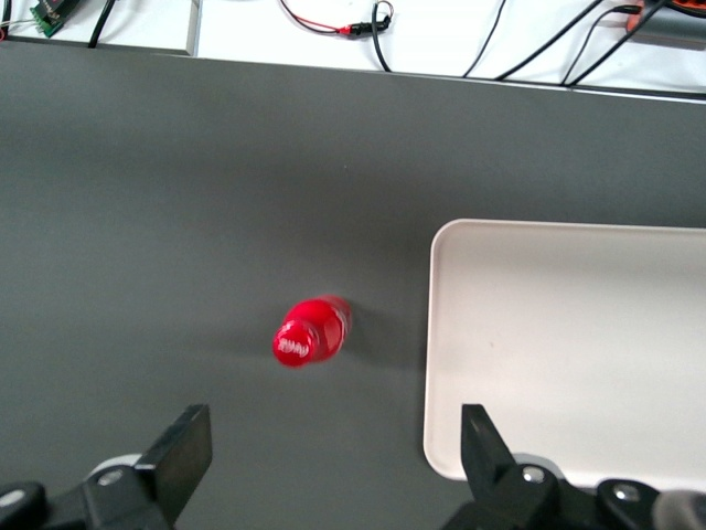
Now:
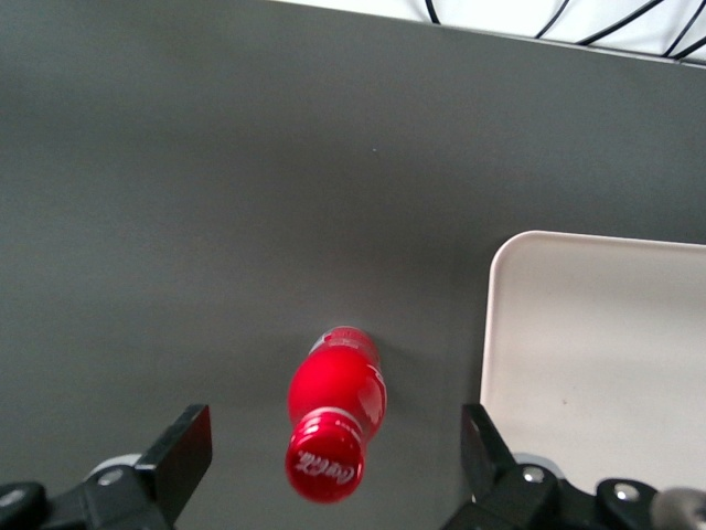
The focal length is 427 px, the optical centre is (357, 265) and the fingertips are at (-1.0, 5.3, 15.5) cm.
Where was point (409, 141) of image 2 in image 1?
[371, 159]
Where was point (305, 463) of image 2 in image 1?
[281, 344]
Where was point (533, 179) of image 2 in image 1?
[463, 182]
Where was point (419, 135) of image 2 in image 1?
[378, 154]
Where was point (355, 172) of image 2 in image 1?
[332, 184]
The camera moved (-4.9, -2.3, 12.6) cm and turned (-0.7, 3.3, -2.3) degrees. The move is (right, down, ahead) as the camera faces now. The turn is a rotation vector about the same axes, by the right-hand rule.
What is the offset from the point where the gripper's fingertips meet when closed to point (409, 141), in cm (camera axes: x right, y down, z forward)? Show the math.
In image 1: (371, 159)
Lens distortion: small
Without the rotation = (371, 159) rotated by (0.7, -3.3, 2.3) degrees = (351, 154)
Shift in x = 351 - 409 = -58 px
Pixels from centre = 351 - 357 = -6 px
Depth = (focal length · move right - pixels from centre · move ahead) / shift = (427 · (-4.9) - (-6) · 12.6) / (-58) = (-2092.3 - (-75.6)) / (-58) = -2016.7 / (-58) = 34.8 cm
Right of the camera = (x - centre x) · depth / focal length = (409 - 357) · 34.8 / 427 = 4.2 cm
Down from the camera = (y - centre y) · depth / focal length = (141 - 265) · 34.8 / 427 = -10.1 cm
Offset = (right, down, depth) - fingertips = (4.2, -10.1, 34.8) - (-1.0, 5.3, 15.5) = (5.2, -15.4, 19.3) cm
Between the fingers? no
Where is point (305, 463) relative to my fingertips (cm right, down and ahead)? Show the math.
In image 1: (281, 344)
Lens distortion: small
Without the rotation = (281, 344) rotated by (0.7, -3.3, 2.3) degrees = (252, 336)
Shift in y = 336 - 463 = -127 px
Pixels from centre = 336 - 265 = 71 px
Depth = (focal length · move down - pixels from centre · move ahead) / shift = (427 · (-2.3) - 71 · 12.6) / (-127) = (-982.1 - 894.6) / (-127) = -1876.7 / (-127) = 14.8 cm
Right of the camera = (x - centre x) · depth / focal length = (305 - 357) · 14.8 / 427 = -1.8 cm
Down from the camera = (y - centre y) · depth / focal length = (463 - 265) · 14.8 / 427 = 6.9 cm
Offset = (right, down, depth) - fingertips = (-1.8, 6.9, 14.8) - (-1.0, 5.3, 15.5) = (-0.8, 1.6, -0.7) cm
Between the fingers? maybe
